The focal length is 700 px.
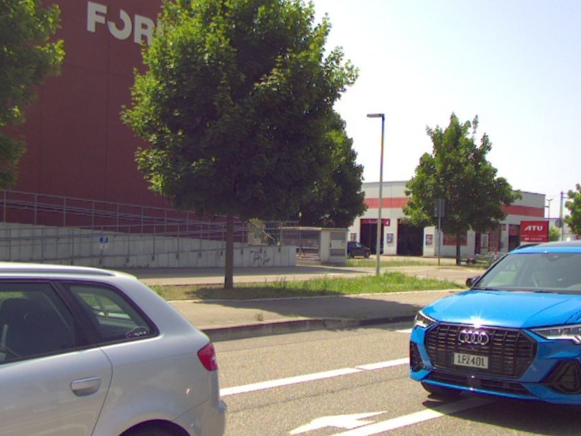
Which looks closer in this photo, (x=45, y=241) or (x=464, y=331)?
(x=464, y=331)

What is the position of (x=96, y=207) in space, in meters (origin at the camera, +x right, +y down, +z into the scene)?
(-8.05, -0.44, 28.18)

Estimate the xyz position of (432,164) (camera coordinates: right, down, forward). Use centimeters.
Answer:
(818, -296, 4210)

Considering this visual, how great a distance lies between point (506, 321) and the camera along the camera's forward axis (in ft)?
20.7

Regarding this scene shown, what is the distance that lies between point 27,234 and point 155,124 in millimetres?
8583

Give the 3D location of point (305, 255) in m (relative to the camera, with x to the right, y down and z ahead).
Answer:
(0.69, 1.79, 34.75)

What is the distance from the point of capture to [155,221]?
99.6ft

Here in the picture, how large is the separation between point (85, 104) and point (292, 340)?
19.5 metres

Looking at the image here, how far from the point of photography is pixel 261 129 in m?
16.2

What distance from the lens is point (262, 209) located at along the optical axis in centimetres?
1709

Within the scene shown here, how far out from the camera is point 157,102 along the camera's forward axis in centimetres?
1759

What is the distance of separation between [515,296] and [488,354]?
2.42 feet

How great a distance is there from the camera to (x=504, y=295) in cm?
691

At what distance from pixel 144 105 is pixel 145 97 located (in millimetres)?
407

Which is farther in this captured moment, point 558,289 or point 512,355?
point 558,289

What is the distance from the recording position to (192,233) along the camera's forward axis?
31916 mm

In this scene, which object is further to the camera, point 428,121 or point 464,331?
point 428,121

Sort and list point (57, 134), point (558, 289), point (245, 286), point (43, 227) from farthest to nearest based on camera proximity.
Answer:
point (57, 134) > point (43, 227) > point (245, 286) > point (558, 289)

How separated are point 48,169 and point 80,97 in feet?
10.5

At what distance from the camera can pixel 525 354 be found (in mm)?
6141

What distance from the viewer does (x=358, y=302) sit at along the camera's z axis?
667 inches

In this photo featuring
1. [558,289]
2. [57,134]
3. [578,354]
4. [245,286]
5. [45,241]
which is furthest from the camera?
[57,134]

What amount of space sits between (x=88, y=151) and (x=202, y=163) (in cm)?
1351
